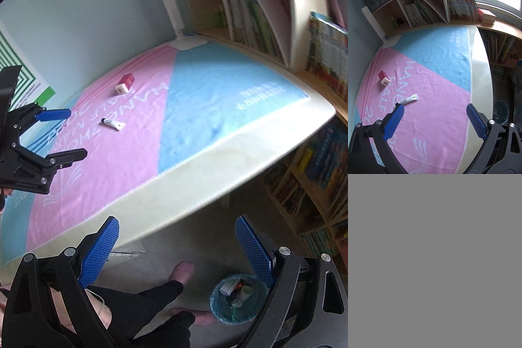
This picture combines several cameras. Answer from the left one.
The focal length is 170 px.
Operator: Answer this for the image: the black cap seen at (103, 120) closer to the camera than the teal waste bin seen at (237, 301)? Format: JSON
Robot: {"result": true}
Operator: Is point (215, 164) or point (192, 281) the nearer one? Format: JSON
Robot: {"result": "point (215, 164)"}
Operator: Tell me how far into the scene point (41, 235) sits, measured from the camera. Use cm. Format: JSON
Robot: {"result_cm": 28.0}
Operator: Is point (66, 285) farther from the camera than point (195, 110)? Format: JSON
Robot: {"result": false}
